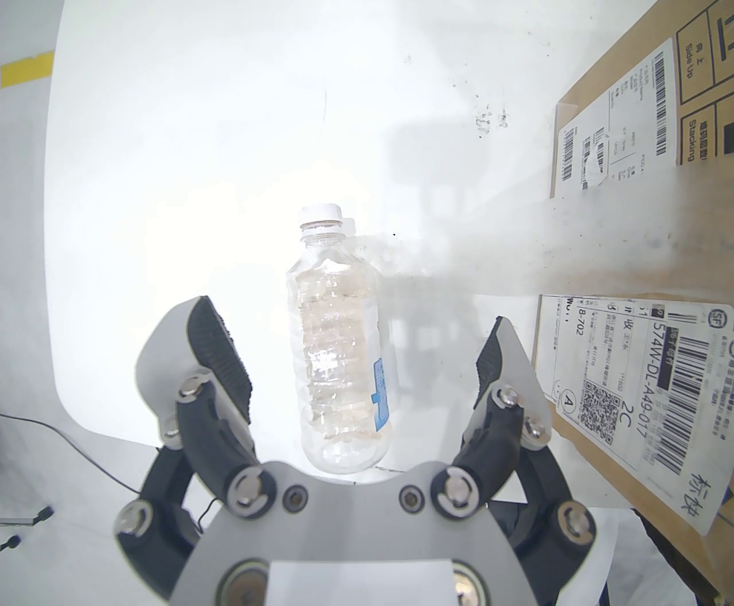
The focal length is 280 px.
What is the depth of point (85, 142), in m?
0.233
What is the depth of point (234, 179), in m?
0.225
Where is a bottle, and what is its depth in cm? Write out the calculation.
Pixel: (332, 289)
Edges: (326, 203), (348, 473)
Size in pixels = √((348 - 326)² + (473 - 203)²) = 271 px
True size ≈ 17.7 cm
Depth = focal length · true size / size in pixels = 280 · 17.7 / 271 = 18.3 cm
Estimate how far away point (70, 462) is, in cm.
105.2
